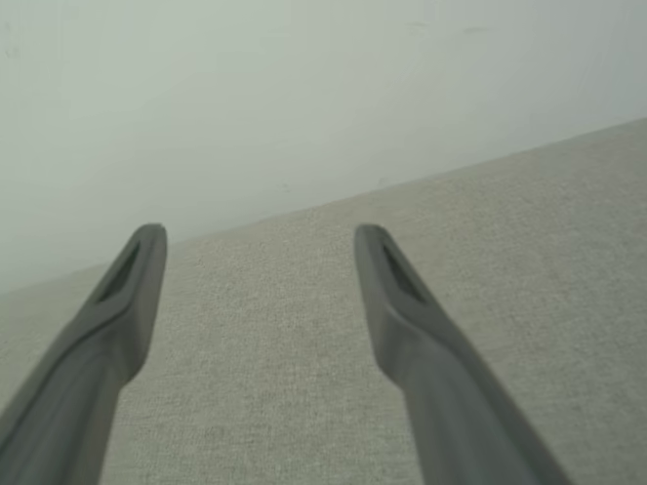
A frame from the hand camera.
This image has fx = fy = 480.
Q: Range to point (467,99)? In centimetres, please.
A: 60.4
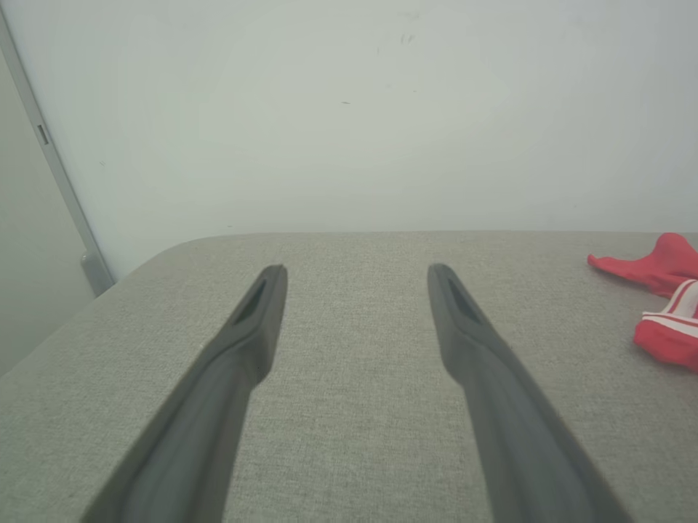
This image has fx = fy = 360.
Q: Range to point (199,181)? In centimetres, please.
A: 73.3
